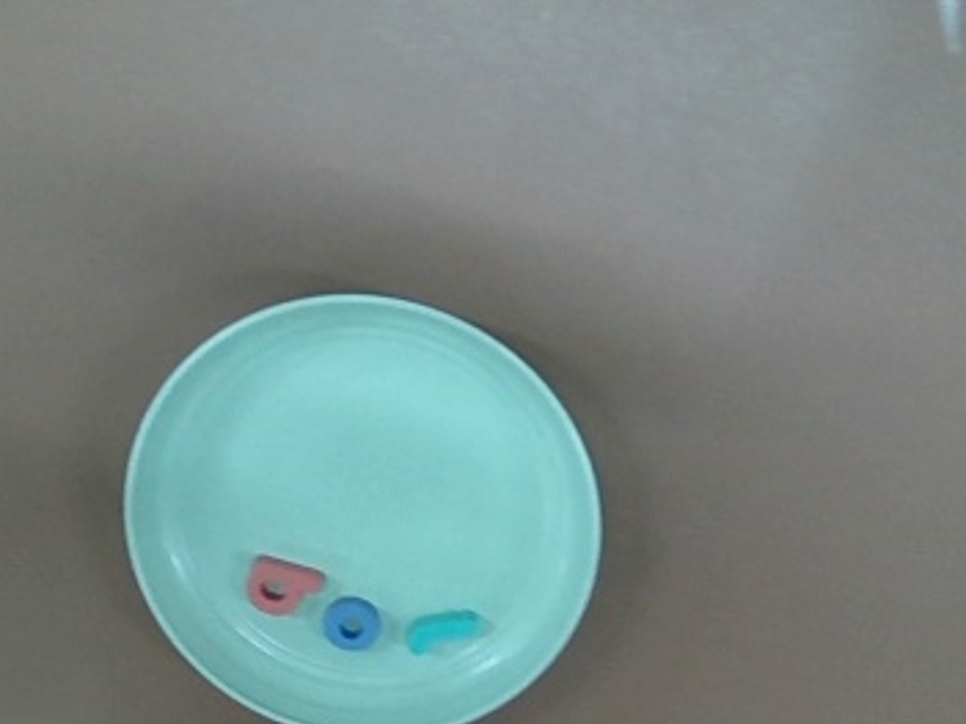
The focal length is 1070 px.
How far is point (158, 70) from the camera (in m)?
0.410
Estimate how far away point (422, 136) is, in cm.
41.1
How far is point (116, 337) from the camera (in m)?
0.448
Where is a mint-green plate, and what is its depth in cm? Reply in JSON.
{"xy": [364, 441], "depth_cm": 45.3}
